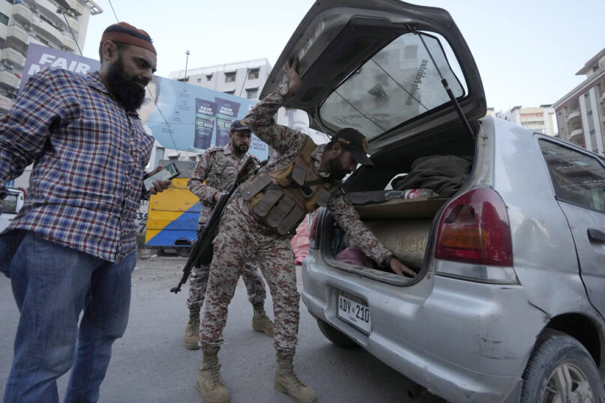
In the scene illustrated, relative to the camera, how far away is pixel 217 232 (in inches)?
96.1

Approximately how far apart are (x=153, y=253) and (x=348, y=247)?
22.7 feet

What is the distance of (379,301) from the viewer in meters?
1.45

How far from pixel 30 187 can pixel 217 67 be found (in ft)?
123

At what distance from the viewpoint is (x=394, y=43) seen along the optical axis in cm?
163

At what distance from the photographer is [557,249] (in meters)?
1.28

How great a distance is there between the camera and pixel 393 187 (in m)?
2.22

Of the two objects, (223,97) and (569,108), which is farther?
(569,108)

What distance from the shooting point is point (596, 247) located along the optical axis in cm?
145

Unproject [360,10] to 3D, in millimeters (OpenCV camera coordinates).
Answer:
(259, -848, 1353)

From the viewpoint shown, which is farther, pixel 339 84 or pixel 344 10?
pixel 339 84

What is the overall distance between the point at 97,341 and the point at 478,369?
1540 millimetres

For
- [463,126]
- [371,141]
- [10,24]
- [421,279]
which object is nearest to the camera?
[421,279]

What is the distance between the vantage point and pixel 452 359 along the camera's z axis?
3.71 feet

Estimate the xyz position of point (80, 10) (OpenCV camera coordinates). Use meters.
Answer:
(-24.75, -21.28, 34.06)

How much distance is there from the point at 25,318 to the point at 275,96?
1.46 meters

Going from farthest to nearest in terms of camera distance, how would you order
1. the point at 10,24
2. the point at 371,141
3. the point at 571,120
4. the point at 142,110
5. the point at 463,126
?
the point at 571,120 → the point at 10,24 → the point at 142,110 → the point at 371,141 → the point at 463,126

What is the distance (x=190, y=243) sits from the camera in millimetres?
7344

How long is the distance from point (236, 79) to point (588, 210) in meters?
34.9

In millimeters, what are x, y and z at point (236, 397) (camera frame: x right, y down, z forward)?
(-384, 1140, 1776)

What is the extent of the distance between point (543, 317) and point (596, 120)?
44.0m

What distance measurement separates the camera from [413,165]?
208 centimetres

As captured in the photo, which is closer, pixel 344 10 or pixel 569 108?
pixel 344 10
